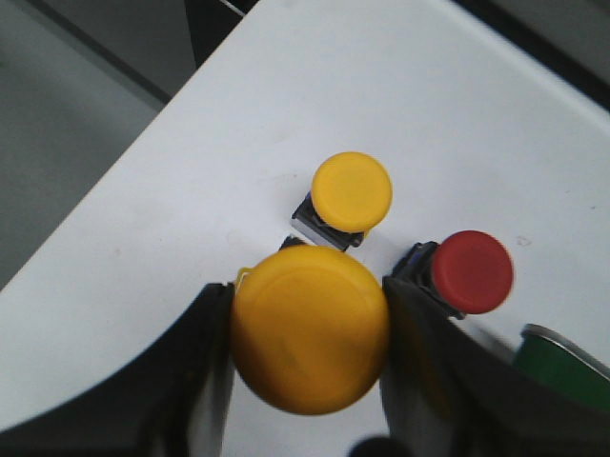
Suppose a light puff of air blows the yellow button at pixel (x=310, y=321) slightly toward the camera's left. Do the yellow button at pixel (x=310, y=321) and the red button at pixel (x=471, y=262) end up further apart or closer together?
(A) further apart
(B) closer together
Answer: A
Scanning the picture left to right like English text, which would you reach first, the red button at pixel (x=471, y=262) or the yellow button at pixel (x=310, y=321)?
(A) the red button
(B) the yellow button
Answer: B
